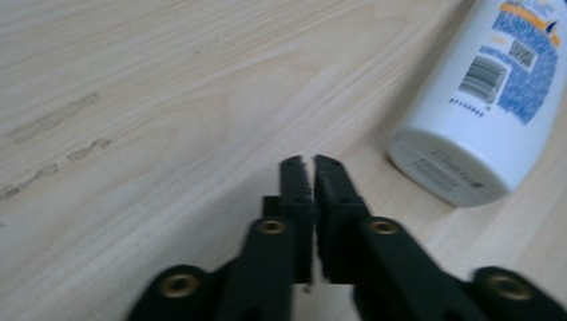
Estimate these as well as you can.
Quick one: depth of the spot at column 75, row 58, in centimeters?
15.0 cm

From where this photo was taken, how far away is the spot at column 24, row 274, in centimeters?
10.8 cm

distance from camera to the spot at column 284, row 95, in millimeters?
155 mm

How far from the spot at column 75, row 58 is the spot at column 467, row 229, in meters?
0.214 m

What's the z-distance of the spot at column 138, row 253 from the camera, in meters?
0.115 m

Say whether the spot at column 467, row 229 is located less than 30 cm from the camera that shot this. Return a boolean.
True

